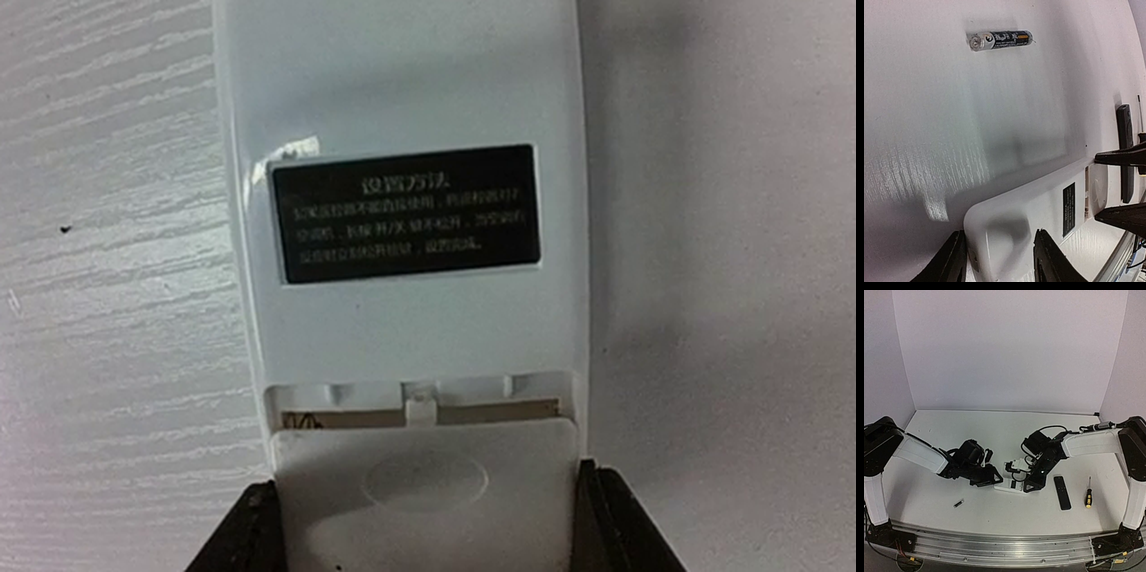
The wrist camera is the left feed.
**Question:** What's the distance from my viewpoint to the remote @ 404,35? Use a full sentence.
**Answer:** The distance between the lens and the remote @ 404,35 is 8.4 cm.

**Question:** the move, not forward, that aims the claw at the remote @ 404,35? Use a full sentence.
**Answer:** To center the remote @ 404,35 on the tool axis, the gripper moves 0.2 cm left and 7.1 cm up.

